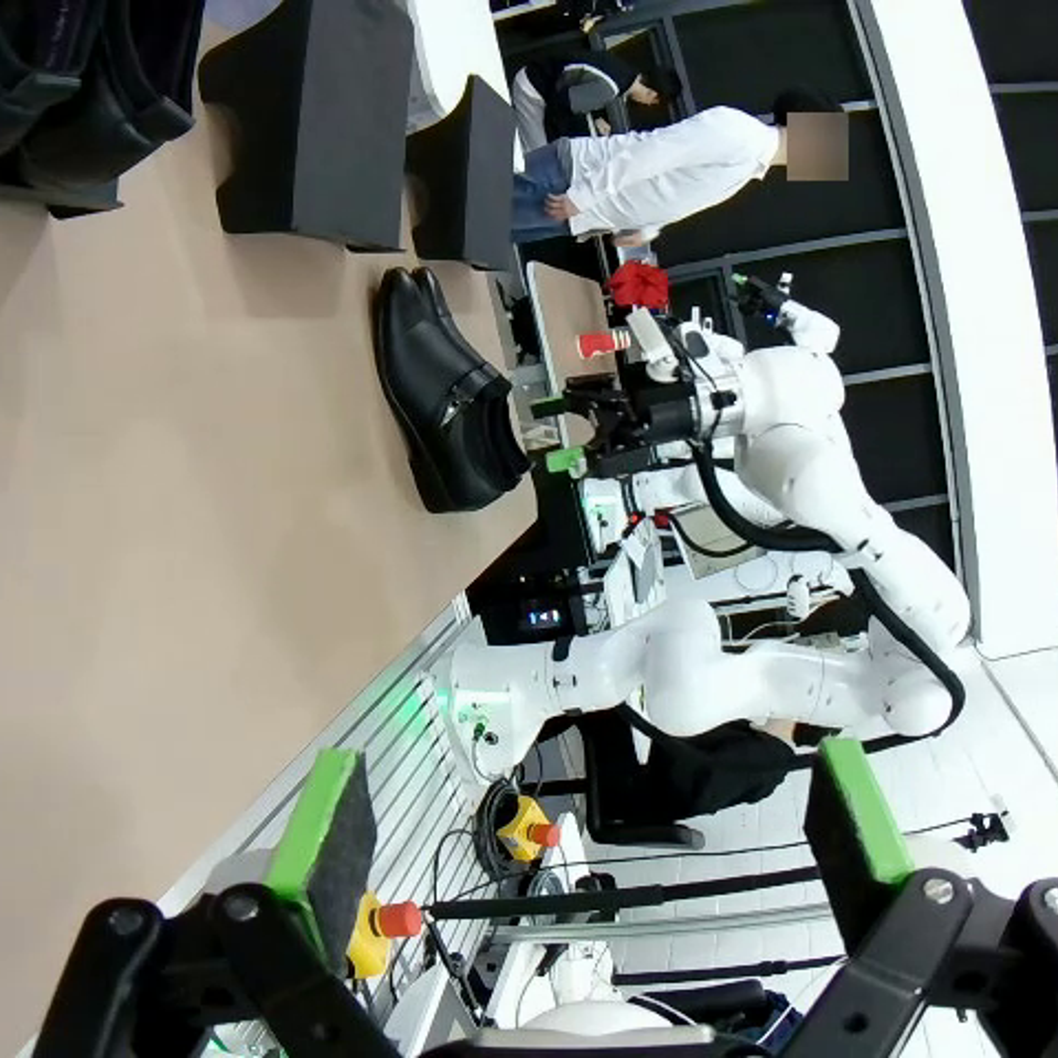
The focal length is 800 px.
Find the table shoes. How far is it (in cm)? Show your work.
Pixel: (446, 395)
Edges: (404, 269), (488, 503)
Size in the image = √((488 - 404)² + (503 - 269)²) = 249 px
Actual size ≈ 26.7 cm
Depth = focal length × actual size / size in the image = 800 × 26.7 / 249 = 85.8 cm
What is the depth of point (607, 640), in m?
1.126
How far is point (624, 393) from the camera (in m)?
0.840
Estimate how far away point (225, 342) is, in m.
0.532
